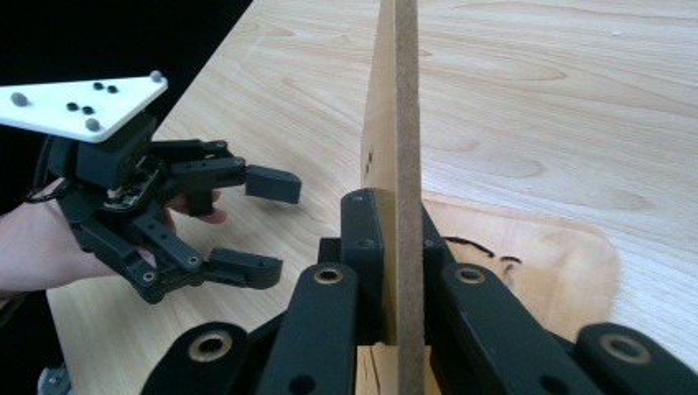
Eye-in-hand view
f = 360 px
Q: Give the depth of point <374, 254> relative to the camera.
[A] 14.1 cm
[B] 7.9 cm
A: [B]
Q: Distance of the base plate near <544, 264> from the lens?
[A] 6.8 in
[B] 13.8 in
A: [A]
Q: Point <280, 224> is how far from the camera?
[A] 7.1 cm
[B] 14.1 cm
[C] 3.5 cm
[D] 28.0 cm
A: [D]
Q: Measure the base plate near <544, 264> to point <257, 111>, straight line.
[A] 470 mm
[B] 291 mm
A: [B]
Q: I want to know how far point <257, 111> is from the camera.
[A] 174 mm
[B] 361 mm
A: [B]
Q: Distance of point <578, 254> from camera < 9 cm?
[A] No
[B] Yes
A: [A]
